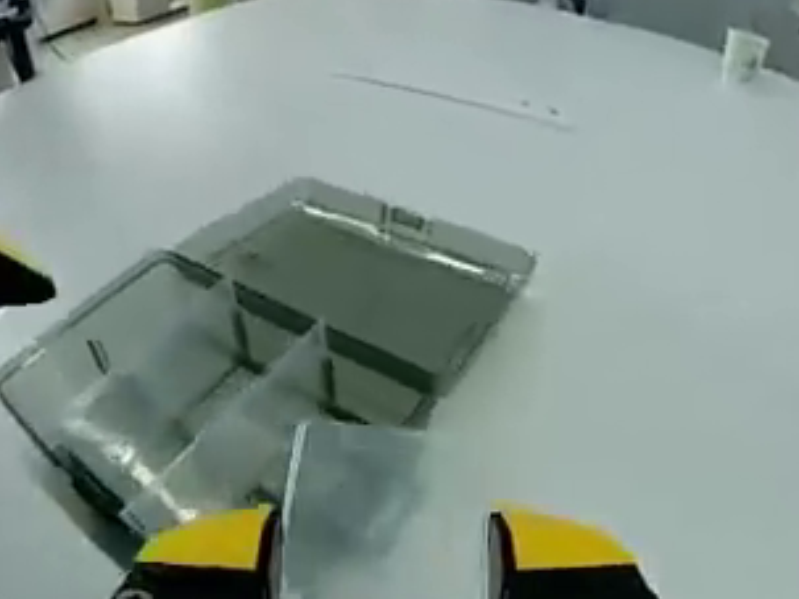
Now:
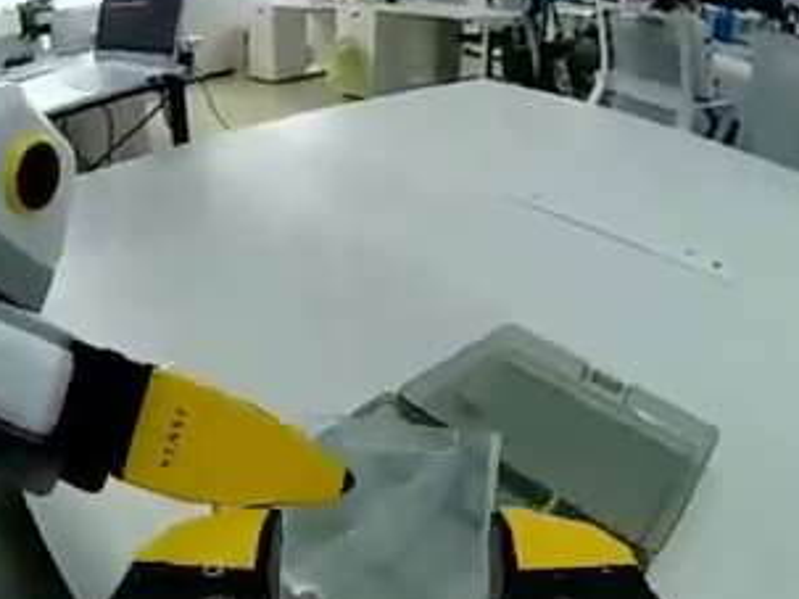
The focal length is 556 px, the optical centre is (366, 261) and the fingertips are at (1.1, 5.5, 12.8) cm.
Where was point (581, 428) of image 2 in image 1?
[377, 268]
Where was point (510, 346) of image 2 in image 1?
[302, 197]
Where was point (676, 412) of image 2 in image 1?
[485, 241]
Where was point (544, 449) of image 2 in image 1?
[335, 292]
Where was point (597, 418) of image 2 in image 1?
[394, 256]
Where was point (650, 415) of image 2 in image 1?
[454, 247]
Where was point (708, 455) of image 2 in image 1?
[522, 282]
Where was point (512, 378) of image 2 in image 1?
[306, 228]
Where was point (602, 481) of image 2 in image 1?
[399, 318]
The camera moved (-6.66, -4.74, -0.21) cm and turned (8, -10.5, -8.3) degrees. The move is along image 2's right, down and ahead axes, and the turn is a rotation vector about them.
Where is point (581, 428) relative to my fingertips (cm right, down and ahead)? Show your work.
In image 1: (377, 268)
Lens distortion: too large to triangulate
Depth by eye ≈ 29.5 cm
Right of the camera ≈ 12.5 cm
Down from the camera ≈ 9.7 cm
From the fingertips = (right, down, depth) − fingertips = (12.5, 9.7, 29.5) − (1.1, 5.5, 12.8) = (11.4, 4.2, 16.7) cm
Between the fingers? no
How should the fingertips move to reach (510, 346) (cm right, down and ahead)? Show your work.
In image 1: (302, 197)
Lens distortion: small
With the camera's turn undone = (302, 197) rotated by (-8, 10.5, 8.3) degrees = (408, 274)
Disparity in x = 408 − 510 = -102 px
Pixels from centre = 408 − 366 = 42 px
Depth = (focal length × move right − pixels from centre × move ahead) / disparity = (556 × (-6.66) − 42 × (-0.21)) / (-102) = (-3702.96 − (-8.82)) / (-102) = -3694.14 / (-102) = 36.2 cm
Right of the camera ≈ 9.7 cm
Down from the camera ≈ 5.8 cm
From the fingertips = (right, down, depth) − fingertips = (9.7, 5.8, 36.2) − (1.1, 5.5, 12.8) = (8.6, 0.3, 23.4) cm
Between the fingers? no
